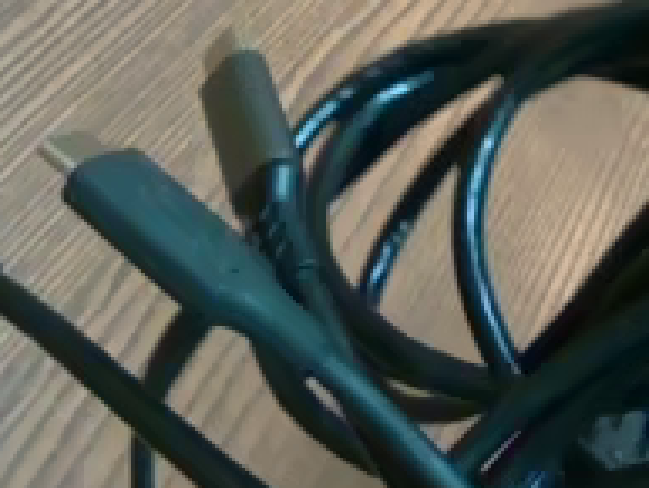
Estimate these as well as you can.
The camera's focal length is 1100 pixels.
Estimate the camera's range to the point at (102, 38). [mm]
419
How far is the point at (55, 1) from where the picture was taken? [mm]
411
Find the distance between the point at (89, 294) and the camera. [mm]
380
